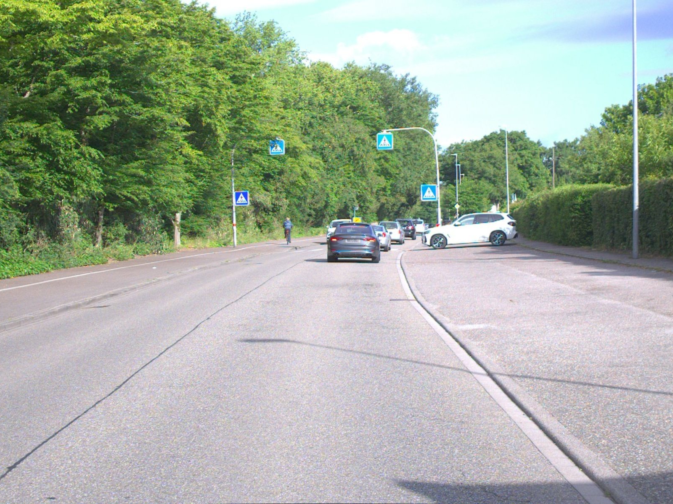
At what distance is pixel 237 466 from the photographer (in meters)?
9.05

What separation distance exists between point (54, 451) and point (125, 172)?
46089mm

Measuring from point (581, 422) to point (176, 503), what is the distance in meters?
3.84

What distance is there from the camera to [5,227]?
4348cm

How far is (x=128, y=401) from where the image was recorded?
41.1 feet

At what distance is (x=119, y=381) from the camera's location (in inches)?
555

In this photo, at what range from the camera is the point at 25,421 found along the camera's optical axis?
11.5m

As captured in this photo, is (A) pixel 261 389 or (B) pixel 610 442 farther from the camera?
(A) pixel 261 389

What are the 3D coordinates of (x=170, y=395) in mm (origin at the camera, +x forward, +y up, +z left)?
(12762, -1263, 1475)

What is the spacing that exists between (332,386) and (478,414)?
2313 millimetres

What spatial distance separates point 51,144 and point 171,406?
35.5 m

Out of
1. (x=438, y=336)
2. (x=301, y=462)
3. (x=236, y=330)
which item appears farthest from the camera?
(x=236, y=330)

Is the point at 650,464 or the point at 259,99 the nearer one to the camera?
the point at 650,464

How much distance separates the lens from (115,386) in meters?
13.7

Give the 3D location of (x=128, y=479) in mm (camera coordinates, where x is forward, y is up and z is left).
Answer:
(8805, -1383, 1274)

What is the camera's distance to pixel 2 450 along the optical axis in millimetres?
10011

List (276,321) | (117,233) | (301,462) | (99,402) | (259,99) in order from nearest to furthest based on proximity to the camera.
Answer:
(301,462) < (99,402) < (276,321) < (117,233) < (259,99)

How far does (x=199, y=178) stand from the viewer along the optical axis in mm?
72715

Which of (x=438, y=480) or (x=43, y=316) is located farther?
(x=43, y=316)

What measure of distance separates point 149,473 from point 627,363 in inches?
266

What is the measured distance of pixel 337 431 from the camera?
414 inches

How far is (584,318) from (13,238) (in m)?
26.0

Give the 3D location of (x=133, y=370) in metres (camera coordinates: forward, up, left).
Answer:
(15.10, -1.23, 2.13)
